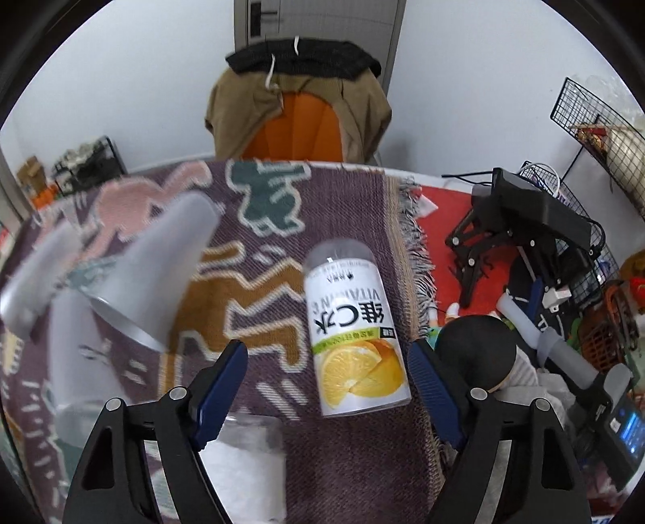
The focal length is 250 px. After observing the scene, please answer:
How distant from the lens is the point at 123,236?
0.254m

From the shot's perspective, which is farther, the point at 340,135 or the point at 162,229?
the point at 340,135

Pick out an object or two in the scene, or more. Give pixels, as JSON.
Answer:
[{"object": "wire rack", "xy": [597, 117]}]

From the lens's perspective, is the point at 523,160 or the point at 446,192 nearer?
the point at 446,192

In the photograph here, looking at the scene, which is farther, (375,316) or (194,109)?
(194,109)

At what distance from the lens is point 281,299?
8.87 inches

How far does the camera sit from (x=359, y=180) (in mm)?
287

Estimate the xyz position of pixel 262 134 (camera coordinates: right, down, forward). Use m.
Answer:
(-0.225, -0.503, 0.754)

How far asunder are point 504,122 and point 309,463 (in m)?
0.804

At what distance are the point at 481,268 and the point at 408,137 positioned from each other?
1046mm

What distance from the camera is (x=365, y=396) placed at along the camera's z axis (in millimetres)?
131

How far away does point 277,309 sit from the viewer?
0.220 metres

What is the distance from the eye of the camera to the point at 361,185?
0.286 meters

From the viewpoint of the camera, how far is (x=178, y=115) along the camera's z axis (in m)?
1.114

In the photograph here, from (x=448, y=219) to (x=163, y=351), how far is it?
36.6 cm

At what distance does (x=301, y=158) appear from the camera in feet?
2.773

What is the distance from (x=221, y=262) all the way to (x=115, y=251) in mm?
173

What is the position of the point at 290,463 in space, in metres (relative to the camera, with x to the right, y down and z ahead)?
(-0.028, 0.143, 0.150)
